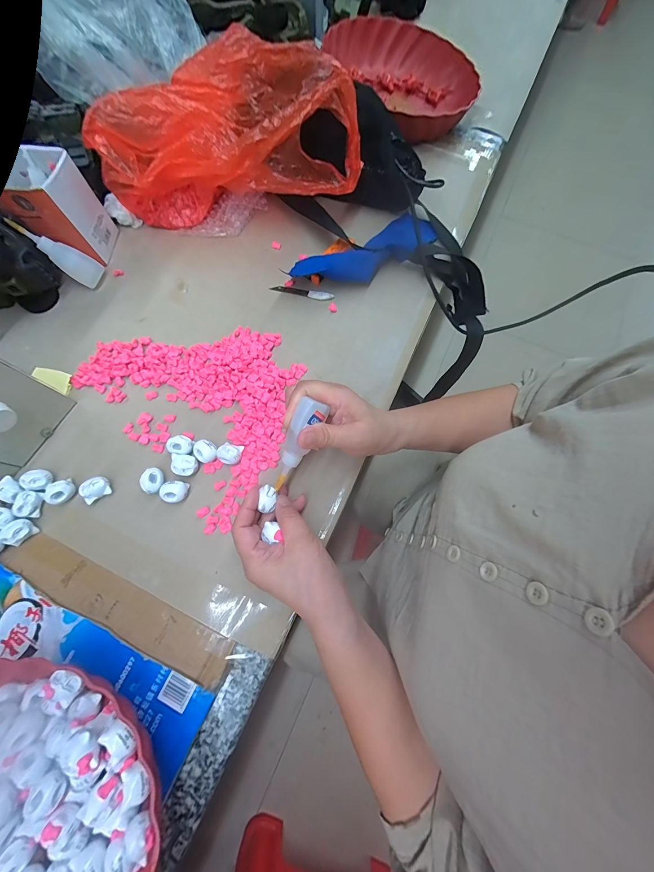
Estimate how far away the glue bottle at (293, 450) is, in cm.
28.1
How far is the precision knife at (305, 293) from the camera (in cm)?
40.3
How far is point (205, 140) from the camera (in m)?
0.323
